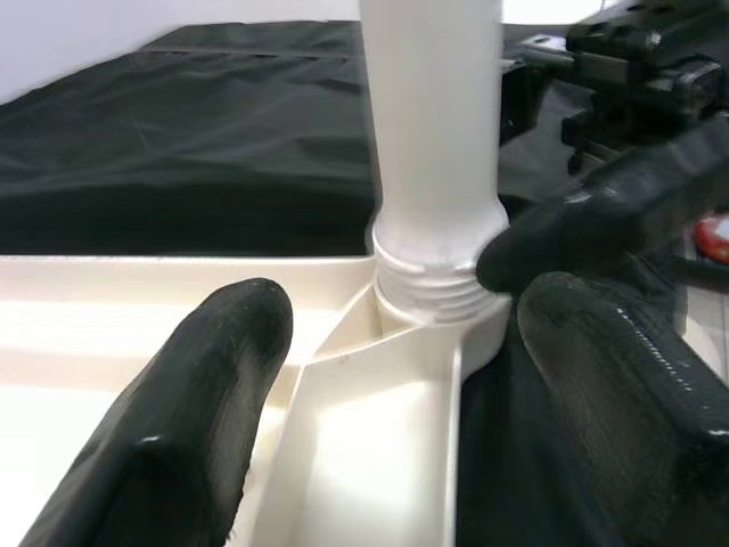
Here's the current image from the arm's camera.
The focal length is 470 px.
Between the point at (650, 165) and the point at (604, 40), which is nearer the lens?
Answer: Going with the point at (650, 165).
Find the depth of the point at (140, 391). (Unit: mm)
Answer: That's 61 mm.
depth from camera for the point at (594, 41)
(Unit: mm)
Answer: Estimated at 153 mm.
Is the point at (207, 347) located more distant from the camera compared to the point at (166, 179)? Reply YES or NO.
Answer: NO.
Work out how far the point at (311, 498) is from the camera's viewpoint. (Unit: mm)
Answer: Its depth is about 166 mm.
